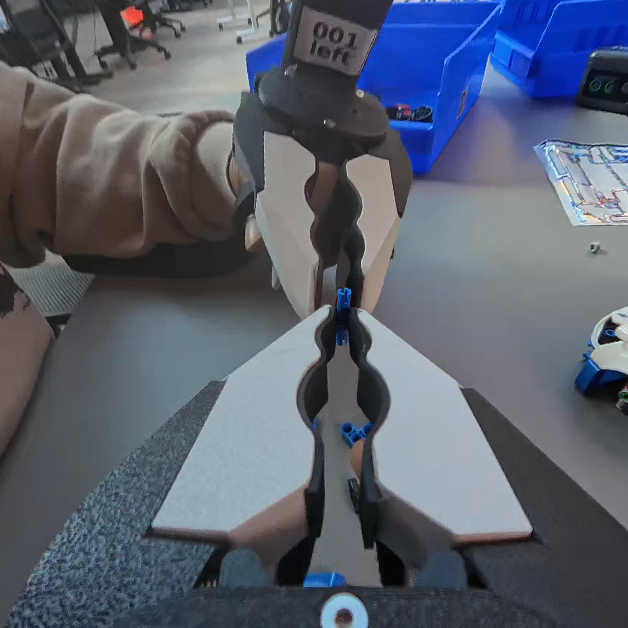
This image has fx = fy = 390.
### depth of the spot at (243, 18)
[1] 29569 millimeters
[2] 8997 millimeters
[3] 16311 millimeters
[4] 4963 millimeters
4

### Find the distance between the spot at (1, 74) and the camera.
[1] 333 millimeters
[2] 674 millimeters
1

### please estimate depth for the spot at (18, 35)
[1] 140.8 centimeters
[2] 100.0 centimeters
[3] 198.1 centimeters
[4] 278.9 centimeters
4

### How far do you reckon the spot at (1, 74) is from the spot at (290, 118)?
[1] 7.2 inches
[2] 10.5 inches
2

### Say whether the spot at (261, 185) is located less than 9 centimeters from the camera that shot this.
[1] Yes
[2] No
2

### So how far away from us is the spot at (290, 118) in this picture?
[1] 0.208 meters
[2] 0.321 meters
1

